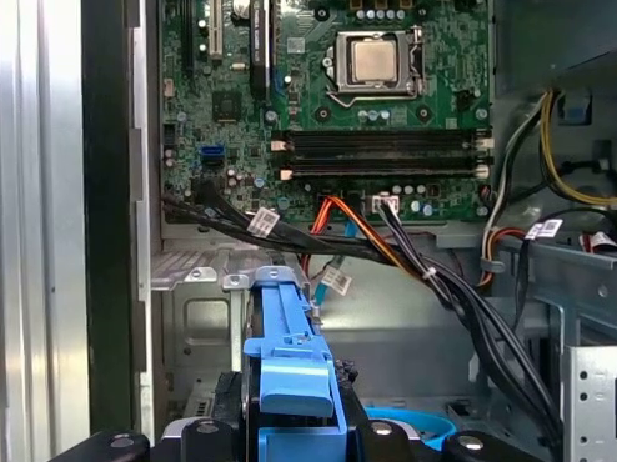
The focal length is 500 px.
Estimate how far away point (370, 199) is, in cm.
34.9
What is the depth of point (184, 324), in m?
0.38
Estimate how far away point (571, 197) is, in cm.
33.1
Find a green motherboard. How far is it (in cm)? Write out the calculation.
Location: (325, 26)
Endpoints: (161, 58), (488, 58)
Apparent span = 488 - 161 = 327 px
Real span ≈ 24.3 cm
Depth = focal length * real span / apparent span = 500 * 24.3 / 327 = 37.2 cm
